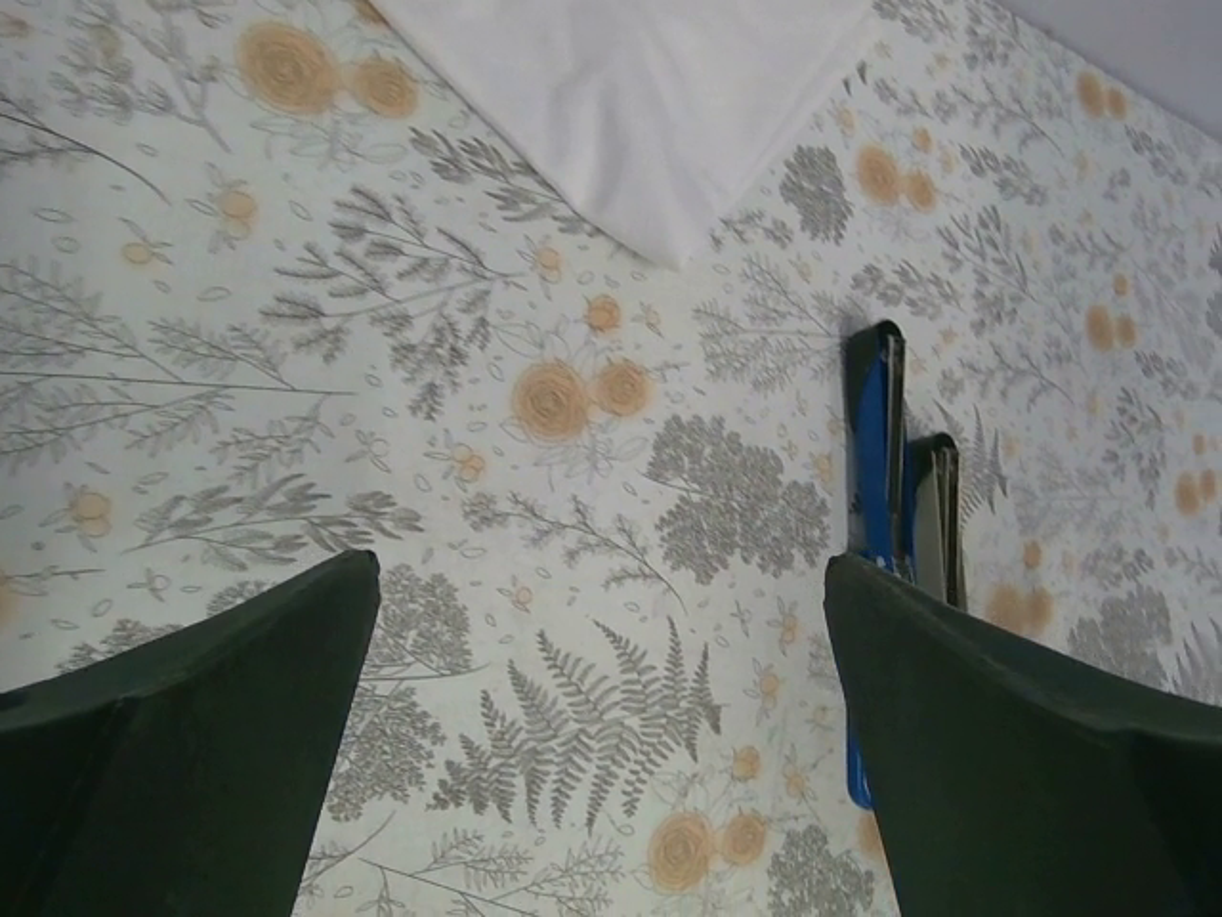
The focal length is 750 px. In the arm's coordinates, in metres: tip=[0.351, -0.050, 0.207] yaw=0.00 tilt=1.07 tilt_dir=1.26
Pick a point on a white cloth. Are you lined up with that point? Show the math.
White cloth: at (652, 109)
Where the gripper would land, going straight down: (383, 556)
Gap right in the image ≈ 0.121 m
Gap up in the image ≈ 0.227 m
Image right, in the arm's axes = (cos(yaw), sin(yaw)) = (cos(0.00), sin(0.00)) = (1.000, 0.000)
Image up, in the arm's axes = (-sin(yaw), cos(yaw)) = (0.000, 1.000)
Move = gap right × image right + gap up × image up = 0.121 × (1.000, 0.000) + 0.227 × (0.000, 1.000) = (0.121, 0.227) m
New position = tip + move = (0.351, -0.050) + (0.121, 0.227) = (0.472, 0.177) m
Distance to move = √(0.121² + 0.227²) = 0.257 m
Lined up (within 0.02 m)? 0.257 ≥ 0.02, so no
